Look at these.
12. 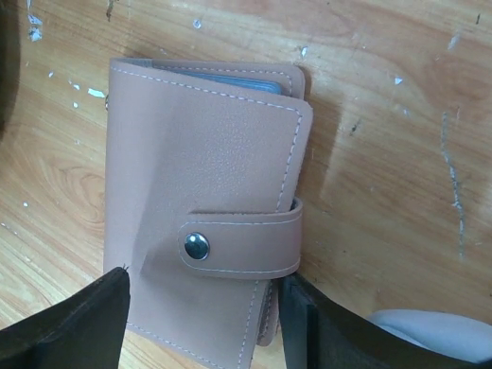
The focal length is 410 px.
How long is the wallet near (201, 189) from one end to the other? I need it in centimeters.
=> 10.7
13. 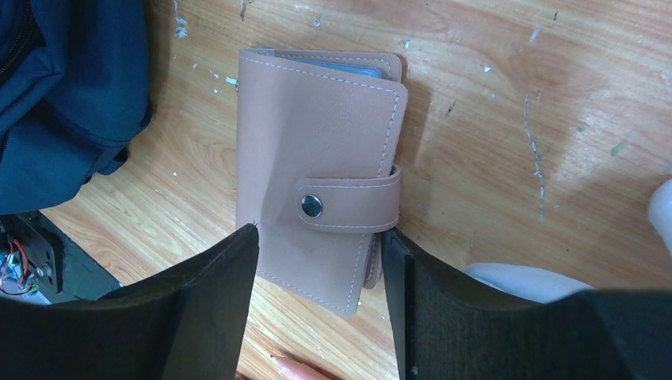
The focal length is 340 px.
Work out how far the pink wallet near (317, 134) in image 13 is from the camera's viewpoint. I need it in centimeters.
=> 12.9
